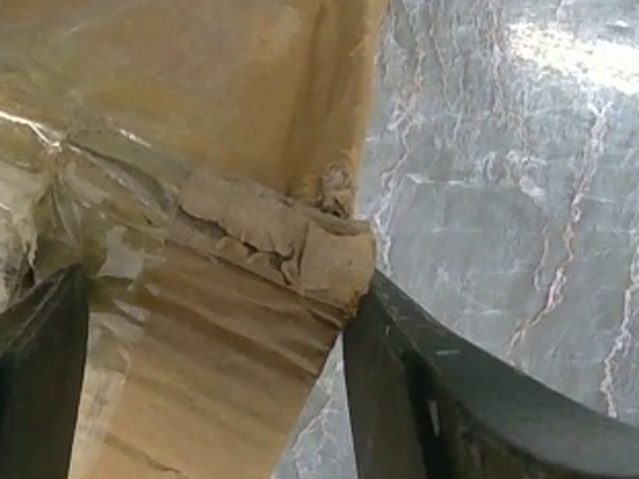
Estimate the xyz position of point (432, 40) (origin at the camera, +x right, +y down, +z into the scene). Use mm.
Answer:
(34, -61, 248)

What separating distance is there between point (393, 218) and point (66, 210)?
161 mm

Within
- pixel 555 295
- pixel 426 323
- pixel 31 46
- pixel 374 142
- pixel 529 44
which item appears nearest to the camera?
pixel 426 323

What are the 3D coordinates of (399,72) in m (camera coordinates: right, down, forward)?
(0.025, -0.052, 0.254)

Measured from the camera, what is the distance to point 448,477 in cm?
8.3

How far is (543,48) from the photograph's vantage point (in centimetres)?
24.6

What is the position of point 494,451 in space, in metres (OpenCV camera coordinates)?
(0.015, 0.018, 0.073)

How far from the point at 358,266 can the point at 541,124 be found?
0.480 ft

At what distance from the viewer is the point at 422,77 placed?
10.02 inches

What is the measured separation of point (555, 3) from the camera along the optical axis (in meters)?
0.24

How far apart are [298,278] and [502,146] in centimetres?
14.8

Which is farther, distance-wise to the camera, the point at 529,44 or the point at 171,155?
the point at 529,44

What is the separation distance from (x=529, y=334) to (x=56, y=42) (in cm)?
20.9

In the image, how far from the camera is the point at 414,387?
0.10 metres

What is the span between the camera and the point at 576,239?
27.8cm

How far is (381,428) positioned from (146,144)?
0.06 metres

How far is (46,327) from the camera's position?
0.11 m

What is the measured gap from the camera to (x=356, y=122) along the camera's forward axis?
15.4cm

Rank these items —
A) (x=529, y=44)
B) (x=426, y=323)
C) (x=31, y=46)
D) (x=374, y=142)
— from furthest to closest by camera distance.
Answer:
1. (x=374, y=142)
2. (x=529, y=44)
3. (x=31, y=46)
4. (x=426, y=323)

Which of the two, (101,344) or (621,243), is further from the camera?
(621,243)

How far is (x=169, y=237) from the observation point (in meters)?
0.13

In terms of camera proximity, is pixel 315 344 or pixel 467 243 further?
pixel 467 243
